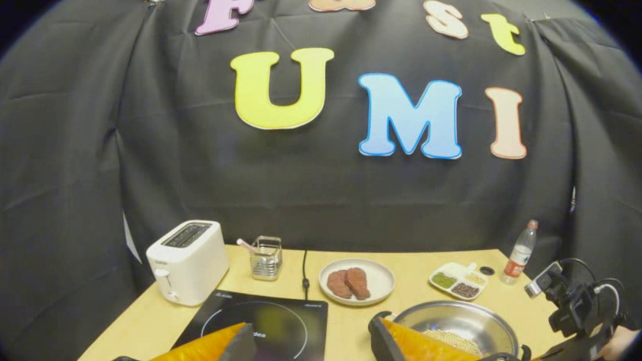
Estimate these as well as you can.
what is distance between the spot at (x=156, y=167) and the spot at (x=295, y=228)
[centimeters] about 62.2 centimeters
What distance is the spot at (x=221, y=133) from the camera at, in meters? about 0.800 meters
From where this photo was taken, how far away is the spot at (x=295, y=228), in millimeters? about 864 millimeters
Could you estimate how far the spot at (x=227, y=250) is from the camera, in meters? about 0.847 meters
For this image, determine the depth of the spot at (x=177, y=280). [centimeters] about 47.0 centimeters
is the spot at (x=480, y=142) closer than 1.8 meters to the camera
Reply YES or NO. YES
